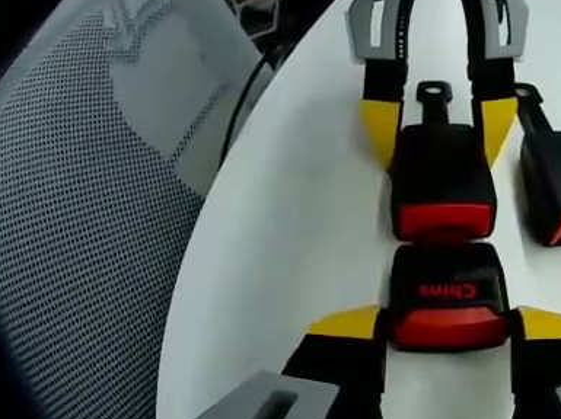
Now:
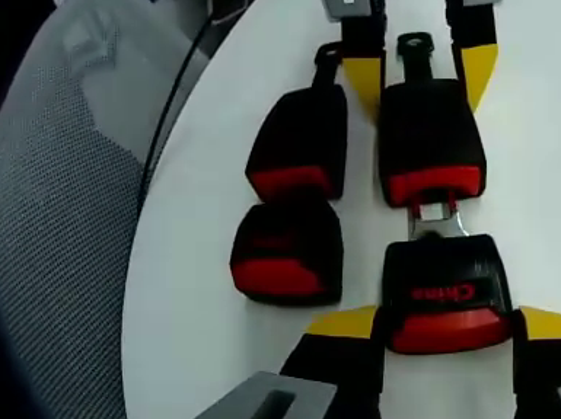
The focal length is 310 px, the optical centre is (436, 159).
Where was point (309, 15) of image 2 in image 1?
hidden
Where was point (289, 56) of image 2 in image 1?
hidden
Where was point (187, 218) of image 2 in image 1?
[268, 250]
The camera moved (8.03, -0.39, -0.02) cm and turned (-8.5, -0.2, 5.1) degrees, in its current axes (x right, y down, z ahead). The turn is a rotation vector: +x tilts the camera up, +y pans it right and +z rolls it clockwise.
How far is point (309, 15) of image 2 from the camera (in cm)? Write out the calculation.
Same point in image 1: hidden, so can't triangulate
Depth: about 30.3 cm
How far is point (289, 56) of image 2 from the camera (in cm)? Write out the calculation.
Same point in image 1: hidden, so can't triangulate
Depth: about 25.5 cm
